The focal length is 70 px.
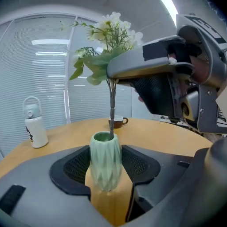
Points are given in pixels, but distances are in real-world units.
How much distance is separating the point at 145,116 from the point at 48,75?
2.03 metres

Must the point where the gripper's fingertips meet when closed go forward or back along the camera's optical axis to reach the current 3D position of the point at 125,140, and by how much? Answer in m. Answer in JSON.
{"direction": "forward", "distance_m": 0.183}

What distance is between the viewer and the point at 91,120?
61.4 centimetres

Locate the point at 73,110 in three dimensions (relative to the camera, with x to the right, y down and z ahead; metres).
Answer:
(-0.429, -0.027, 0.640)

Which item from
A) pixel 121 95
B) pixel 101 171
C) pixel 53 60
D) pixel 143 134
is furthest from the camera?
pixel 121 95

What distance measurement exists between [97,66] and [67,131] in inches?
16.31

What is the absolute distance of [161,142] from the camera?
10.37 inches

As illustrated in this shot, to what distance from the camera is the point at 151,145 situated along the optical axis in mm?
245

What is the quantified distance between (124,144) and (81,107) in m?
0.62

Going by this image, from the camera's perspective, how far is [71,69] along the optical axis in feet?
1.81

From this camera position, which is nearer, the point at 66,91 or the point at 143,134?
the point at 143,134

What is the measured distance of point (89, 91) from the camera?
72.5 centimetres

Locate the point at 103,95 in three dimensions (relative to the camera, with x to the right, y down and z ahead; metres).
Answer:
(-0.122, -0.237, 0.854)

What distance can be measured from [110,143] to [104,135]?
0.03m

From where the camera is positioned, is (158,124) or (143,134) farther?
(158,124)

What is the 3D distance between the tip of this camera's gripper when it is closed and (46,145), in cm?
30.1

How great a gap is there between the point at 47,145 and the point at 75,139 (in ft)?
0.42

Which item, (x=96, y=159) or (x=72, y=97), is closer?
(x=96, y=159)

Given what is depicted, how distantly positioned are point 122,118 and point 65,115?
572mm

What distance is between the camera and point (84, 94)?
2.274 ft

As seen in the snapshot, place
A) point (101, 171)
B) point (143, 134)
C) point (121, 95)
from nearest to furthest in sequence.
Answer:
1. point (101, 171)
2. point (143, 134)
3. point (121, 95)

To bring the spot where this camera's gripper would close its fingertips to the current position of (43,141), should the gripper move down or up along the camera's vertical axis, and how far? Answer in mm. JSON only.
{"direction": "down", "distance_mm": 68}

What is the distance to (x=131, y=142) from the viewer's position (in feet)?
0.93

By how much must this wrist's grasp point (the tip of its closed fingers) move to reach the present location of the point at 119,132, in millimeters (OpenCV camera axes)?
(43, 55, 260)

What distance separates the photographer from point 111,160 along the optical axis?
0.247ft

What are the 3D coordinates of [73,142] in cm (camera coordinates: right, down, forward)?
(-17.6, 13.1, 24.9)

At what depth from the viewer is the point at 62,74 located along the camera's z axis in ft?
1.67
